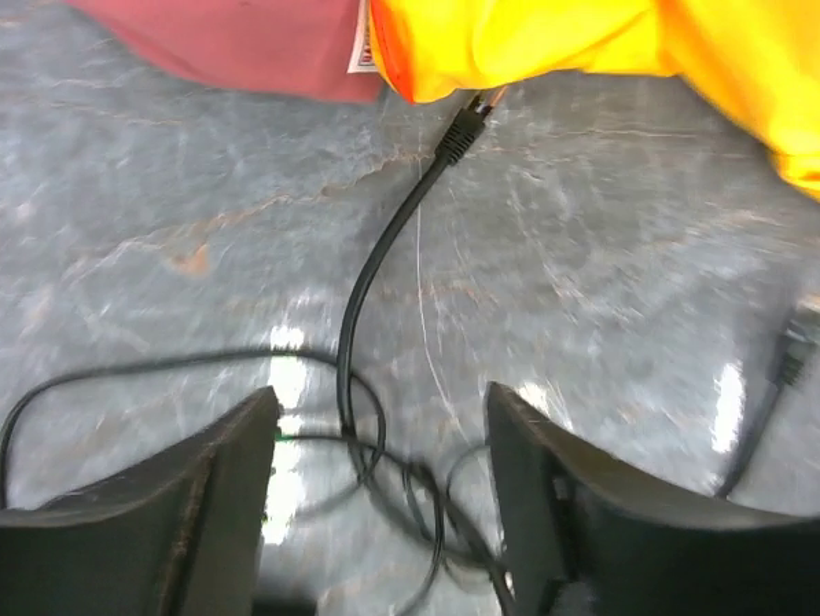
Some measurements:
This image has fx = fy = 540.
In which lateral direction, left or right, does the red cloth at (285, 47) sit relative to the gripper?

The red cloth? left.

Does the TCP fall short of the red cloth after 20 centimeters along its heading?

No.

